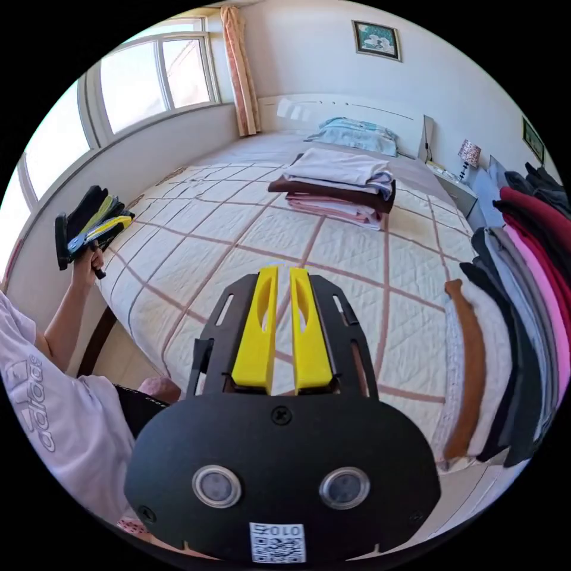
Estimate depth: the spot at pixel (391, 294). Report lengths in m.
0.296 metres

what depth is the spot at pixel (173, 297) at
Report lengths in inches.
13.0 inches

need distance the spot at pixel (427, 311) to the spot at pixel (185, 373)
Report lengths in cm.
49.7 centimetres

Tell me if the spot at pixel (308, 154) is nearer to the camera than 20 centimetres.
no

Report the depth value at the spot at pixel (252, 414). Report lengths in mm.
45 millimetres

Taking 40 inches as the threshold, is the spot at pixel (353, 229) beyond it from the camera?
no

